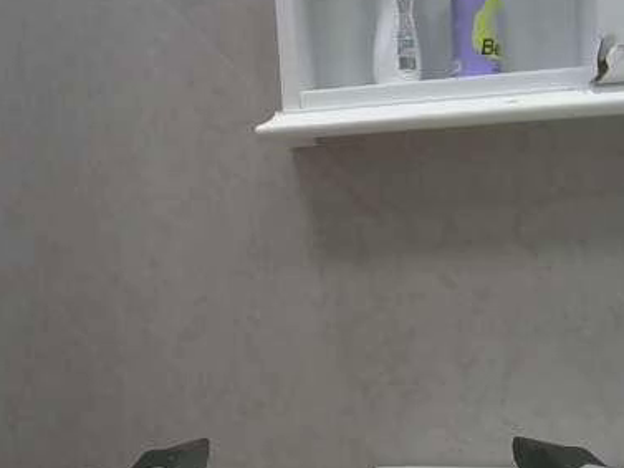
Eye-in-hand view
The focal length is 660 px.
If you measured straight from the point at column 431, row 281 to the point at column 331, row 23 with a ruler, what would you get? Use centimeters. No need to be exact.

approximately 29cm

If you measured straight from the point at column 336, row 334 to the point at column 57, row 301 with a ruler, what would you get? Use centimeters. No need to be exact.

approximately 35cm

If you measured straight from the point at column 520, row 7 to the point at column 55, row 424 with a ruler, what would you get? Use centimeters. No need to be exact.

approximately 72cm

Estimate depth: the point at column 520, row 7. Use centimeters. No need to be exact.

approximately 66cm

